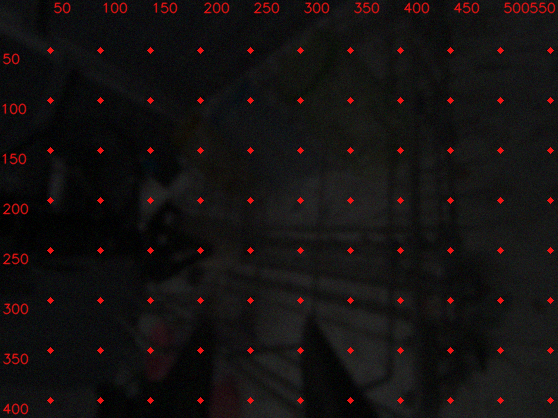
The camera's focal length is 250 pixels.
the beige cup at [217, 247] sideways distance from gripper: 6 cm left
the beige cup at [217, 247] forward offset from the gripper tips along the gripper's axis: 24 cm
